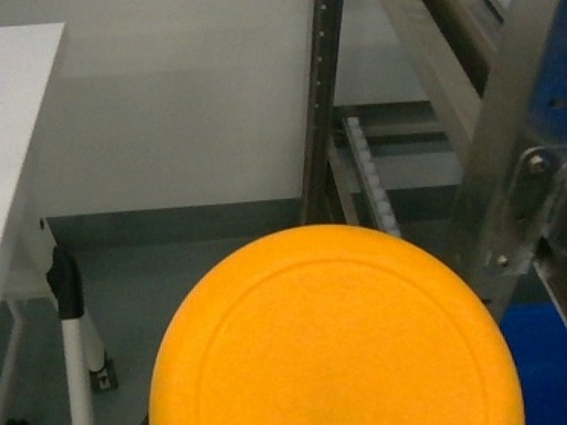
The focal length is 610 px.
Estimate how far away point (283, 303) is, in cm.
6.9
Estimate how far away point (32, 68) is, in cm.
72.0
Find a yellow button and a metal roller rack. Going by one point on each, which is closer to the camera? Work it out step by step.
Yellow button: pixel (338, 395), depth ≈ 6.8 cm
Metal roller rack: pixel (526, 68), depth ≈ 39.8 cm
Comparison: 6.8 < 39.8
Answer: yellow button
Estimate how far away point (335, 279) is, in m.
0.071
